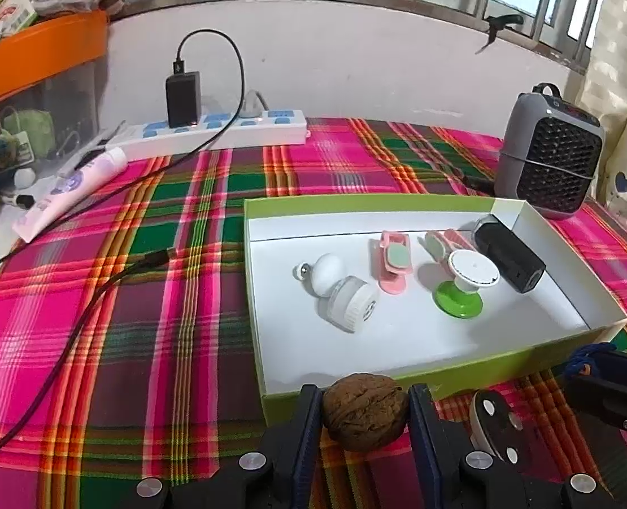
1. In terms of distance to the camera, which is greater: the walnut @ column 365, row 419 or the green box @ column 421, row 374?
The green box
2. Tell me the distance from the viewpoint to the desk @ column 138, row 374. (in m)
0.163 m
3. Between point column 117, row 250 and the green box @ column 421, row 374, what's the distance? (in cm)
23.2 cm
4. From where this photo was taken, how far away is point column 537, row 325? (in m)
0.198 m
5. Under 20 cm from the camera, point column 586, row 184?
No
